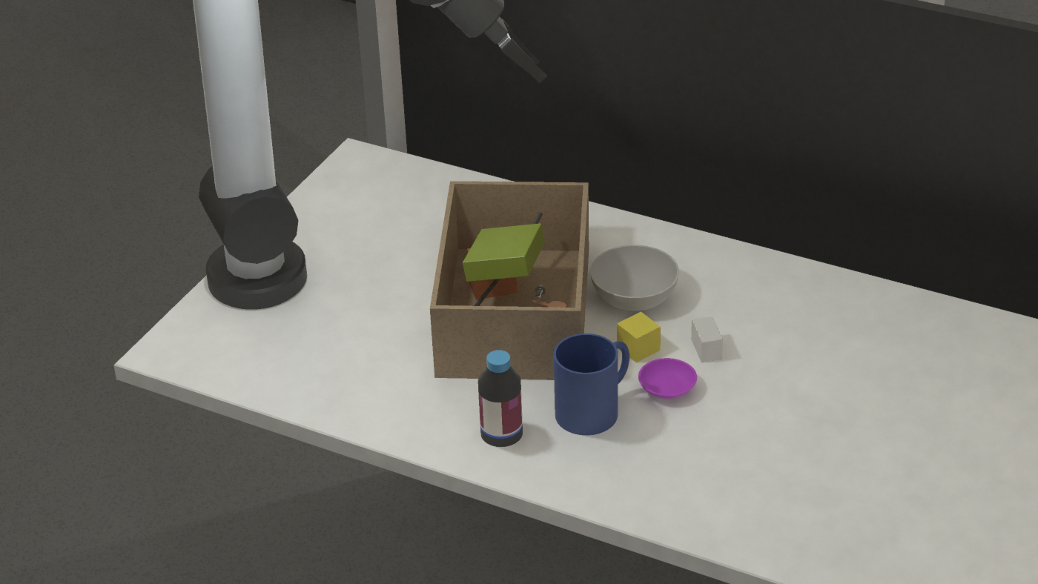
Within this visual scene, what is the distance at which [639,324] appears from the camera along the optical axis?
8.874ft

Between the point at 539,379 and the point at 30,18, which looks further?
the point at 30,18

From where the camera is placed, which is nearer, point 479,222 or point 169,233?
point 479,222

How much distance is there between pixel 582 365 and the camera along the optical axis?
262.2 cm

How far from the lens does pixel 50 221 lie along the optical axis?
4543 mm

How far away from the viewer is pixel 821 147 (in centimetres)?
300.4

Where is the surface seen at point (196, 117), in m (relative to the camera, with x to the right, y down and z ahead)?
(-0.798, -0.432, 4.884)

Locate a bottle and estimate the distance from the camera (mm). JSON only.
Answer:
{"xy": [500, 402], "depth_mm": 2530}

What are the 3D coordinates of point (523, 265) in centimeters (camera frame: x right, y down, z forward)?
(0.6, -3.6, 269.0)

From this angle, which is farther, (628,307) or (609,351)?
(628,307)

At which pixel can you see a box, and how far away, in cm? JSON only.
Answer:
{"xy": [503, 253], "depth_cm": 270.8}

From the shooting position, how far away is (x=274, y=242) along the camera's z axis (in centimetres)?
277.9

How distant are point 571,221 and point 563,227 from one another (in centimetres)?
1.6

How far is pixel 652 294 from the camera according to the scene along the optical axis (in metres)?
2.82

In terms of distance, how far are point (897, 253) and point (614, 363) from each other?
703 millimetres

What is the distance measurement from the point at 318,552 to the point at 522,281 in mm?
1026

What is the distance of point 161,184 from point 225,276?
188.3 centimetres

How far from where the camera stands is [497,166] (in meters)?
3.33

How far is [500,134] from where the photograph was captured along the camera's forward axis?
3288mm
